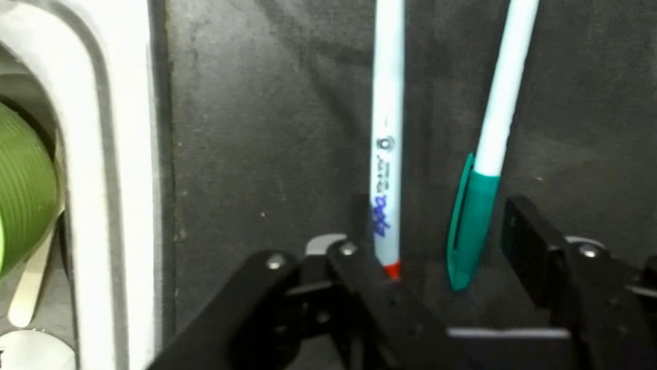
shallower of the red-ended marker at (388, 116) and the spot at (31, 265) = the red-ended marker at (388, 116)
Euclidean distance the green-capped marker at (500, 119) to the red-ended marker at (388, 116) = 0.049 meters
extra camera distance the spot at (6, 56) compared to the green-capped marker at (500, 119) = 0.149 meters
